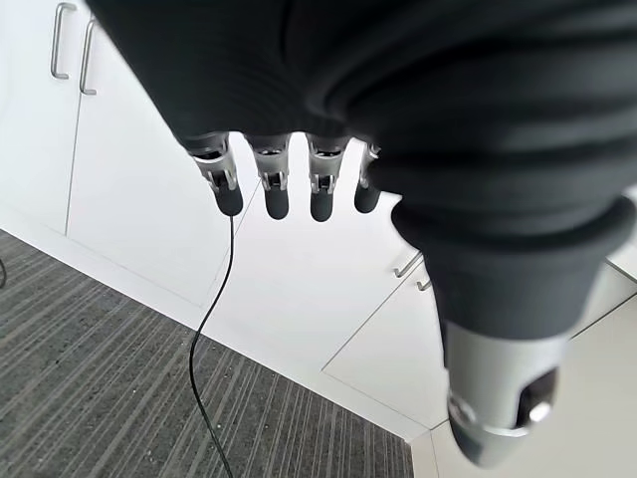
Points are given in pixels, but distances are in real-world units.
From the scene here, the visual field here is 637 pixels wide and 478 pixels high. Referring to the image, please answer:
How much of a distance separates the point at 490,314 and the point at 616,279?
2.511ft

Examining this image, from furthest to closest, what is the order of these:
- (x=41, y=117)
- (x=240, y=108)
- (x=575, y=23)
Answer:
1. (x=41, y=117)
2. (x=240, y=108)
3. (x=575, y=23)

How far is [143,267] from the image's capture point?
821mm

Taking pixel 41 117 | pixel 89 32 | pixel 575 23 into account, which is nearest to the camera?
pixel 575 23

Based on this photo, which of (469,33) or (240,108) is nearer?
(469,33)

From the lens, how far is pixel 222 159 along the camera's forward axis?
0.452 feet

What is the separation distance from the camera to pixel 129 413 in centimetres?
60.2

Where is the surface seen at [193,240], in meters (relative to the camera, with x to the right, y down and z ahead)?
(-0.323, -0.038, 0.750)

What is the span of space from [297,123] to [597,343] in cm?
81.5

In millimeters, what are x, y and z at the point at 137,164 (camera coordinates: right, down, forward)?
(-414, -200, 678)

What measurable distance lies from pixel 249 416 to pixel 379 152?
796 millimetres

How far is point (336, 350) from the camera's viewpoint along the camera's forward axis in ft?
2.791

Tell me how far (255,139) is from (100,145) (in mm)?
734

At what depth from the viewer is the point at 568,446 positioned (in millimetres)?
576

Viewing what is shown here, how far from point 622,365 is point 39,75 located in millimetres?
1273

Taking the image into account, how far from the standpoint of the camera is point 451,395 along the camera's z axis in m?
0.079

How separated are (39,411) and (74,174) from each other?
1.671 feet

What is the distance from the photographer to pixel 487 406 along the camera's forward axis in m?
0.071

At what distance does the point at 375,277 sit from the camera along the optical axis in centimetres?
71.8

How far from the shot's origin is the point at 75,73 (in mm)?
606

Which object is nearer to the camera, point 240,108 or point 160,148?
point 240,108

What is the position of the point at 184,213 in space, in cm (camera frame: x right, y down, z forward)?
(-32.9, -9.9, 71.8)

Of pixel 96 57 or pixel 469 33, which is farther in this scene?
pixel 96 57
